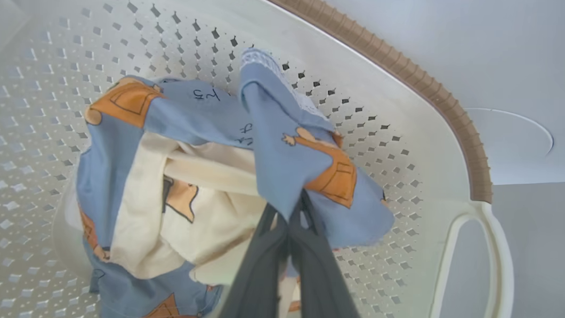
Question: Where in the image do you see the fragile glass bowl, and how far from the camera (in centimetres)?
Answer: I can't tell, because I don't see any fragile glass bowl.

Question: Work out how far the surface at [341, 67] is from the camera's viewpoint. Answer in a sentence.
Answer: Relative to the camera, the surface at [341, 67] sits at a depth of 15.4 cm.

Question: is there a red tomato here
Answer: No.

Question: I want to know how far the surface at [28, 28] is from the basket @ [378, 90]. Answer in a sentence.
Answer: The surface at [28, 28] and the basket @ [378, 90] are 19.0 cm apart.

Question: Quick check: how far is the surface at [136, 273] from the surface at [353, 73]? Answer in a sentence.
Answer: The distance from the surface at [136, 273] to the surface at [353, 73] is 18.3 cm.

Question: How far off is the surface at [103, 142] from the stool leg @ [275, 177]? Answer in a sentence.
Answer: I can't spot any stool leg.

